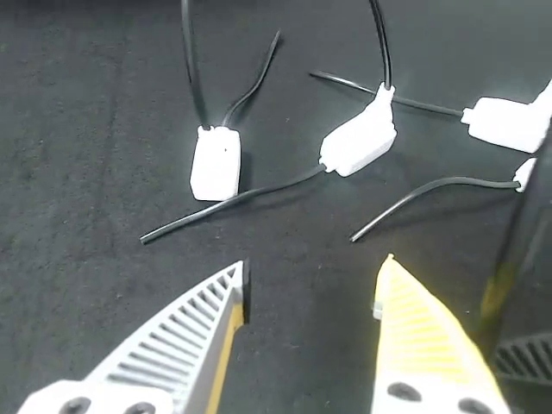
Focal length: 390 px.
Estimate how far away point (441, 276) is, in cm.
24.3
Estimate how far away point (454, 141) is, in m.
0.297
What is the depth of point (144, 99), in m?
0.312
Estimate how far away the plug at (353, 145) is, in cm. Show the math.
Real size ~ 6.0 cm
Opposite edges: (326, 172), (391, 110)
Size in the image = sqrt((391 - 326)**2 + (172 - 110)**2) = 90 px
Depth = focal length * real size / size in the image = 390 * 6.0 / 90 = 26.0 cm
